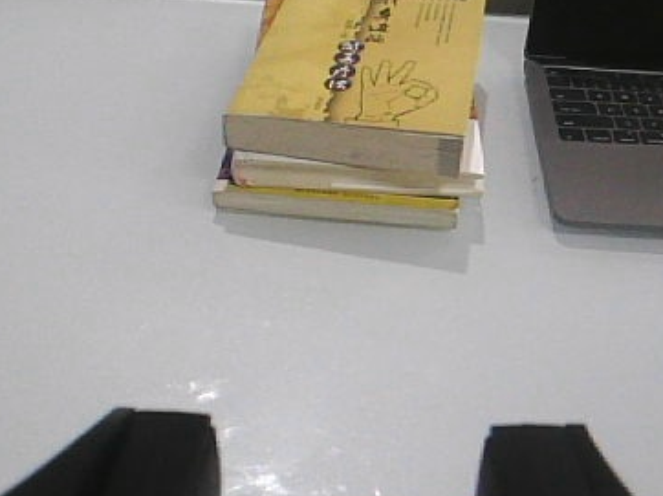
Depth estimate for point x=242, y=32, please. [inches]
29.6in
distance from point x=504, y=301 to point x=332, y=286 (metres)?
0.100m
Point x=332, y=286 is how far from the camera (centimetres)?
51.9cm
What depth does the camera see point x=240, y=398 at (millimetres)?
452mm
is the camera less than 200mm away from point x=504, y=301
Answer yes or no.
no
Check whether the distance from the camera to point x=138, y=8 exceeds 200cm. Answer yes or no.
no
